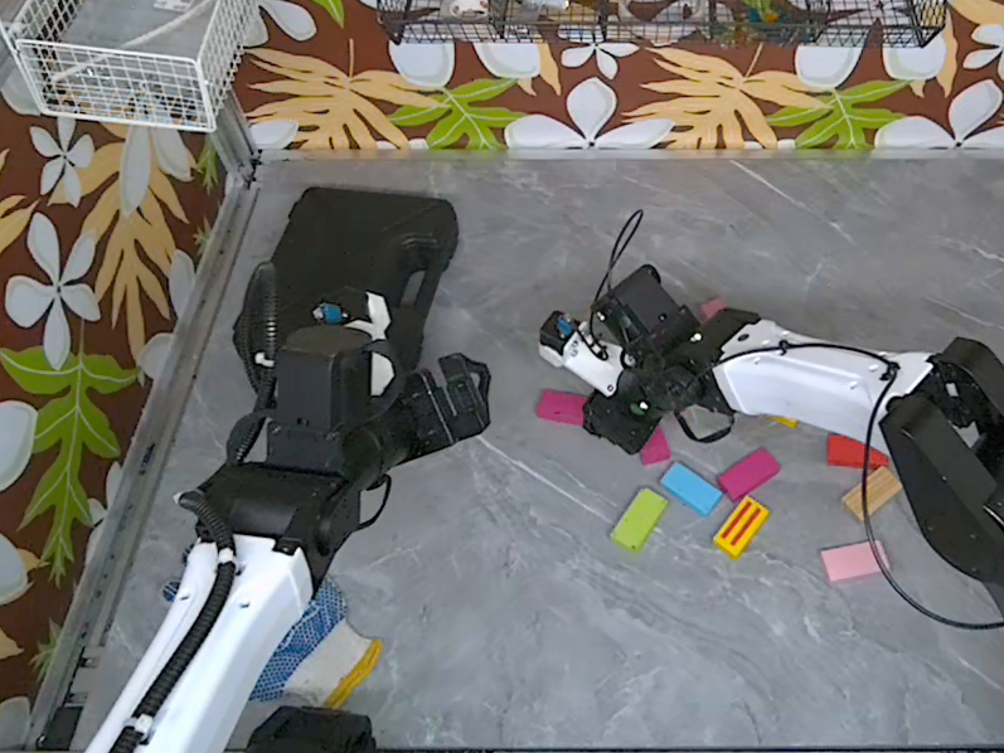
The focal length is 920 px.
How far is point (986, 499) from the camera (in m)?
0.56
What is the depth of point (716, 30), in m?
0.95
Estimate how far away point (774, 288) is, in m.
1.10
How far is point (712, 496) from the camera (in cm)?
92.1
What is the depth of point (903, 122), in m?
1.23
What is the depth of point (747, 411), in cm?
72.3
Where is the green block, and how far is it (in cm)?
(631, 530), 90.2 cm
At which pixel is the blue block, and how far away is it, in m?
(698, 492), 0.922 m
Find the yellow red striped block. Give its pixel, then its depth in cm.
(743, 525), 90.0 cm
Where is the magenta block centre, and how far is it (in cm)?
(751, 472), 94.9 cm
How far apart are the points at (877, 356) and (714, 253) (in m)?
0.51
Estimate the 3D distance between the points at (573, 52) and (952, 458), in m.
0.75
